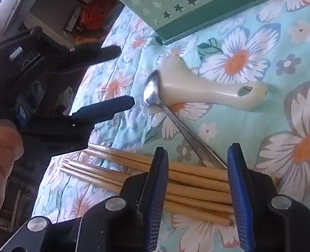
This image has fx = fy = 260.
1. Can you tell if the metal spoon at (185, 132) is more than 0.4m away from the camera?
No
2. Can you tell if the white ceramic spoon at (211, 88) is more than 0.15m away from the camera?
Yes
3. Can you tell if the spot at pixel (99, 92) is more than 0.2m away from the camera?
Yes
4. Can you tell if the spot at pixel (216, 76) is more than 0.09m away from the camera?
Yes
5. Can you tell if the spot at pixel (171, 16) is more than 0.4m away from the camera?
No
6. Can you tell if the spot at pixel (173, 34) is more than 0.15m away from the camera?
Yes
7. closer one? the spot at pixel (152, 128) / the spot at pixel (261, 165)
That's the spot at pixel (261, 165).
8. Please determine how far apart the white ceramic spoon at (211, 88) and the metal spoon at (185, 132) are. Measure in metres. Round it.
Somewhere around 0.04m.
